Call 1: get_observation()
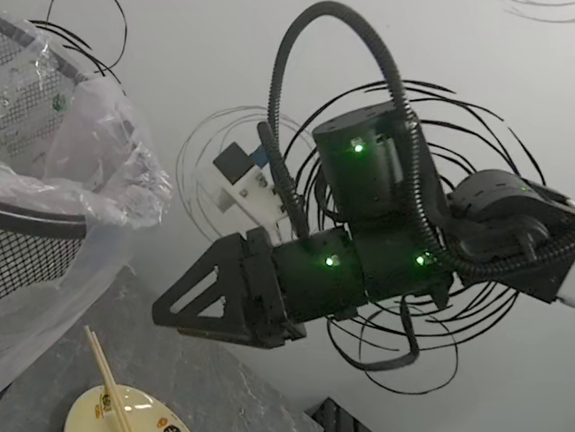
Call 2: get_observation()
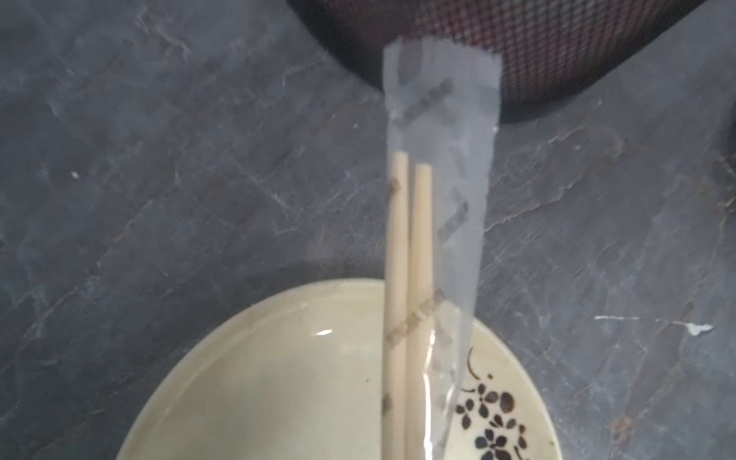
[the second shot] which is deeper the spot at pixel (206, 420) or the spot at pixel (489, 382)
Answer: I'd go with the spot at pixel (489, 382).
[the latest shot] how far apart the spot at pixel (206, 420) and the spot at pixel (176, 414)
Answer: Looks like 0.9 centimeters.
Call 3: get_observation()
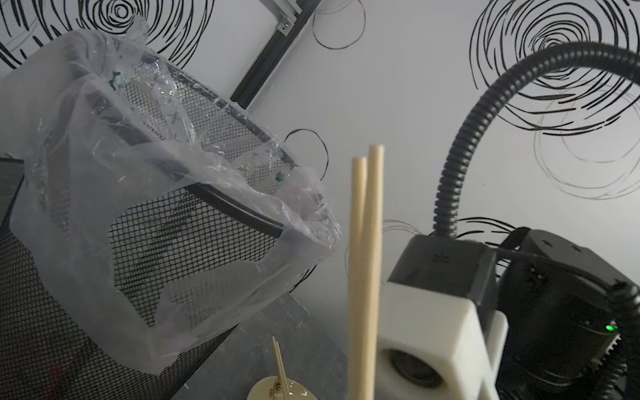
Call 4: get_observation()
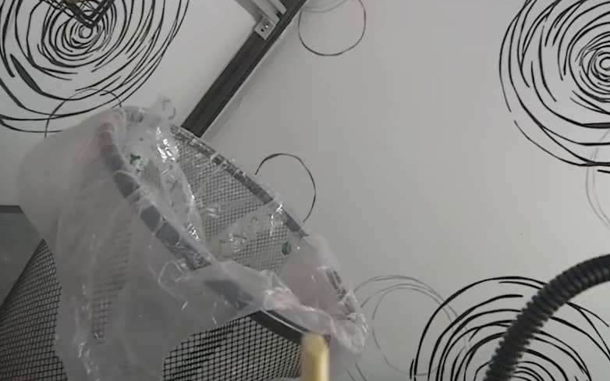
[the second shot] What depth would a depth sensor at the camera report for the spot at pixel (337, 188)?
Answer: It's roughly 17.2 centimeters from the lens.
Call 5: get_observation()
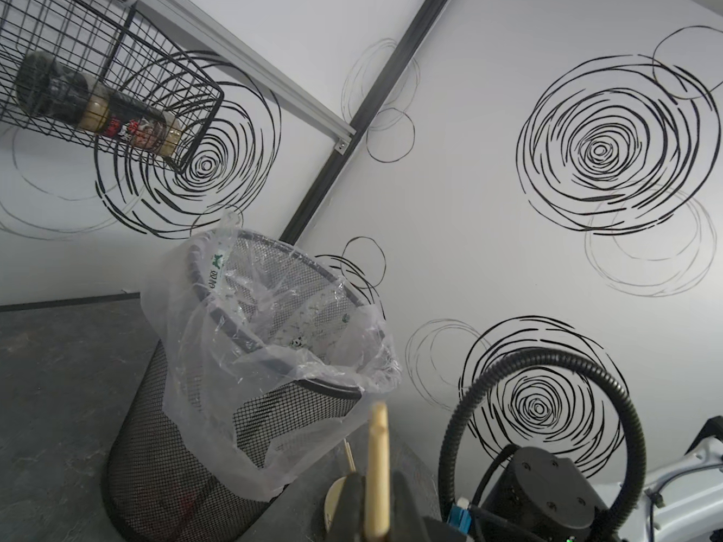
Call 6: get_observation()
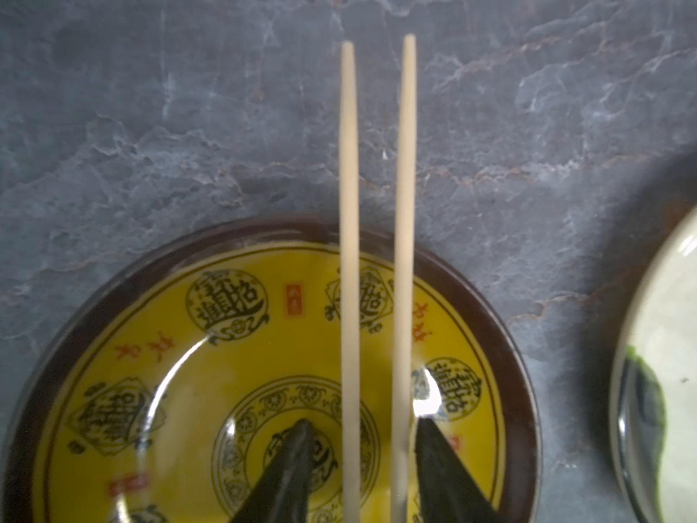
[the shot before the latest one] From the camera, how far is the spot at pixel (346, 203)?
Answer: About 88.9 centimeters from the camera.
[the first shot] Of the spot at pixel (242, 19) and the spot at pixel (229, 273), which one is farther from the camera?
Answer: That's the spot at pixel (242, 19).
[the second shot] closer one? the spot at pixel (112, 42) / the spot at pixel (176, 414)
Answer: The spot at pixel (176, 414) is nearer the lens.
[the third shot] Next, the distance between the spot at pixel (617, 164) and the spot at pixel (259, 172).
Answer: About 62.5 centimeters apart.
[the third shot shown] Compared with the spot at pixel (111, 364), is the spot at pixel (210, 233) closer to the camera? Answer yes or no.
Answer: yes
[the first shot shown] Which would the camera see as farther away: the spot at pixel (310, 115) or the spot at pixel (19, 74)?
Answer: Looks like the spot at pixel (310, 115).
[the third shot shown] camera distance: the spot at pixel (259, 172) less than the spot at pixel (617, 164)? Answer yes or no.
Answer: yes
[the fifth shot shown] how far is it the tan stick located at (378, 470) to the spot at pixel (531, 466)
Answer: 22.5 centimeters or so.
